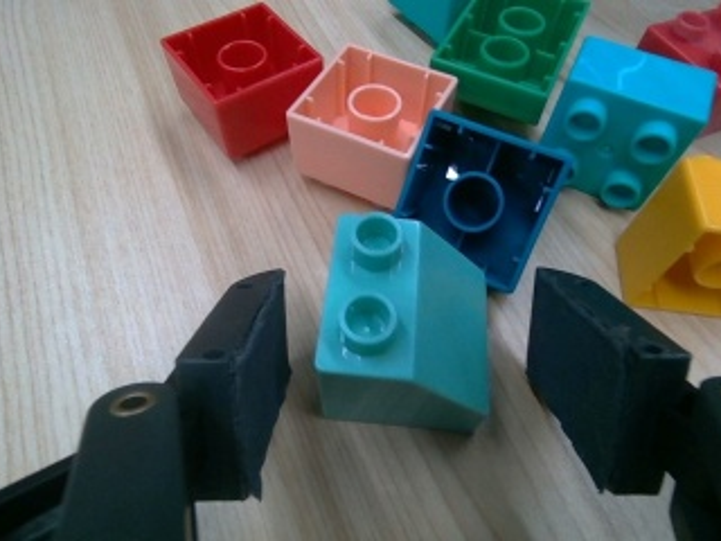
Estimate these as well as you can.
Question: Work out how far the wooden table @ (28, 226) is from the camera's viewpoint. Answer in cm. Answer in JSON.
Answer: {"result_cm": 12.7}

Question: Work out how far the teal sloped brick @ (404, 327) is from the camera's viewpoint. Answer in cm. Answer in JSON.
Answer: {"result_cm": 8.1}

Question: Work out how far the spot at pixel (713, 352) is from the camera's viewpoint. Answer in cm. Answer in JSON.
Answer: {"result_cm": 11.1}

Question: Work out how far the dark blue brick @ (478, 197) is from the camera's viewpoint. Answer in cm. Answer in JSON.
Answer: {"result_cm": 11.3}

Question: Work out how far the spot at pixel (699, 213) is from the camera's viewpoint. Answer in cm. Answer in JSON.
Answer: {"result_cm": 9.2}

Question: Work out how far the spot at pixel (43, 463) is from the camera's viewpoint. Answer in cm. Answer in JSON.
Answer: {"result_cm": 9.7}

